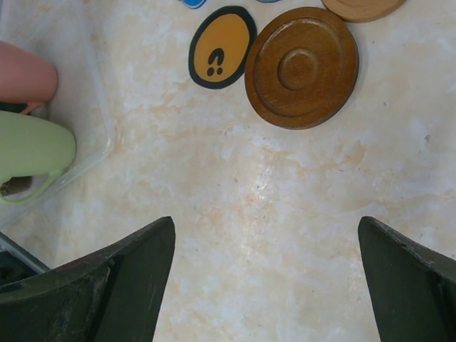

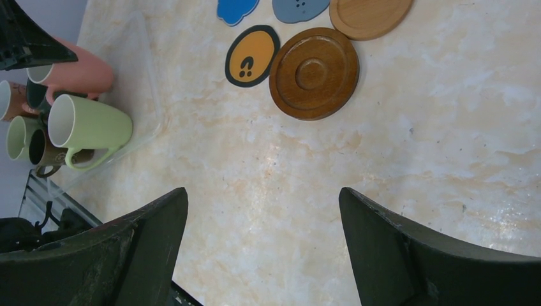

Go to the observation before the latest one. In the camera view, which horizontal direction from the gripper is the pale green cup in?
left
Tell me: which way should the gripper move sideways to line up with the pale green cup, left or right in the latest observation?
left
